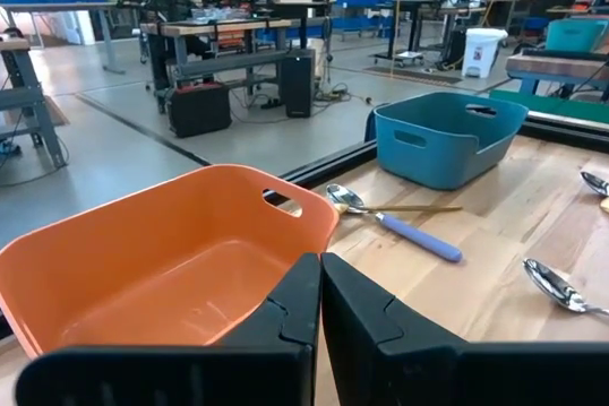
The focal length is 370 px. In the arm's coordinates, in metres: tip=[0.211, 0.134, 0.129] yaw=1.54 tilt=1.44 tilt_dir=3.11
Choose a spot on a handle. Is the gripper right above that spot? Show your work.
Handle: at (437, 247)
Going straight down, the gripper lands: below the picture
Error right in the picture ~ 0.134 m
Error up in the picture ~ 0.206 m
Picture right, in the arm's axes = (cos(yaw), sin(yaw)) = (cos(1.54), sin(1.54)) = (0.031, 1.000)
Picture up, in the arm's axes = (-sin(yaw), cos(yaw)) = (-1.000, 0.031)
Move = error right * picture right + error up * picture up = 0.134 * (0.031, 1.000) + 0.206 * (-1.000, 0.031) = (-0.202, 0.140) m
Goal = tip + move = (0.211, 0.134) + (-0.202, 0.140) = (0.009, 0.274) m
Distance to move = sqrt((-0.202)**2 + 0.140**2) = 0.246 m
Lined up (within 0.02 m)? 0.246 >= 0.02, so no
